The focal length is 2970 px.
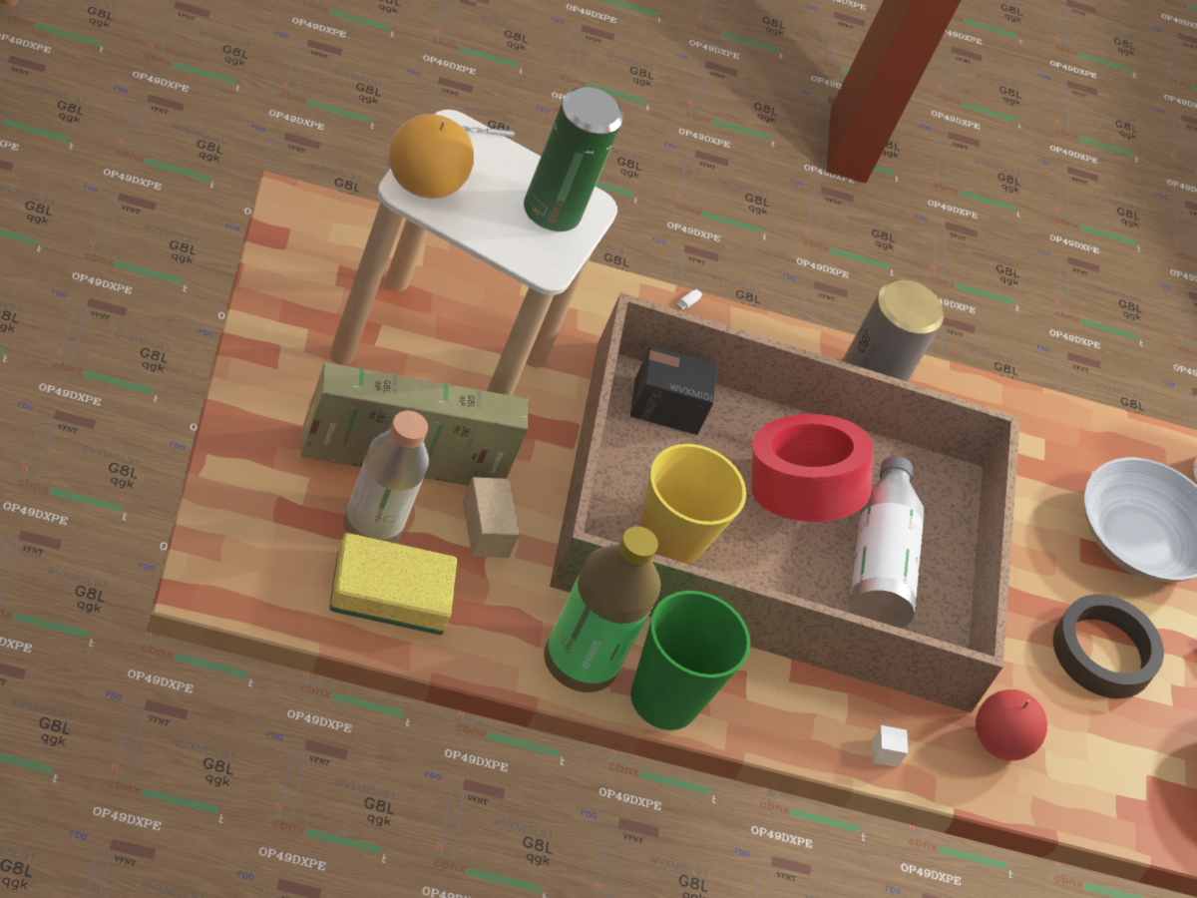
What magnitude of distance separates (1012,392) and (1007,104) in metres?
1.650

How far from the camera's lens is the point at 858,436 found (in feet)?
9.001

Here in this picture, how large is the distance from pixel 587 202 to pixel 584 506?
26.5 cm

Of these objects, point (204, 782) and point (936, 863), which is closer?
point (204, 782)

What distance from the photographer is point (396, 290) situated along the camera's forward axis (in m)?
2.797

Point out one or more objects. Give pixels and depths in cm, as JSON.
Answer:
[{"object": "bottle", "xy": [889, 548], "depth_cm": 269.4}]

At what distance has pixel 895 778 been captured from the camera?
2612 millimetres

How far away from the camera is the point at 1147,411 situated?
13.757 ft

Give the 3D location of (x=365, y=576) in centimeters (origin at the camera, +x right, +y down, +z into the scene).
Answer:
(-19.9, 10.9, 254.4)

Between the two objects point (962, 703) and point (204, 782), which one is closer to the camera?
point (962, 703)

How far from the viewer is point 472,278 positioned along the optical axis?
2.834m

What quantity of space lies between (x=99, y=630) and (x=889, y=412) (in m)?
1.098

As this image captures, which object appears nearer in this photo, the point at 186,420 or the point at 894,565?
the point at 894,565

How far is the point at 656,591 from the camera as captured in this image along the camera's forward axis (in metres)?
2.497

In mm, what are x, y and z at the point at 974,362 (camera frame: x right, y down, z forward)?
(524, -120, 4154)

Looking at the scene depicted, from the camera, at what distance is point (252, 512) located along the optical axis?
8.500 ft

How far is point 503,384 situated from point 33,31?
1622 millimetres

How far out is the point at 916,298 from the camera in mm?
2813
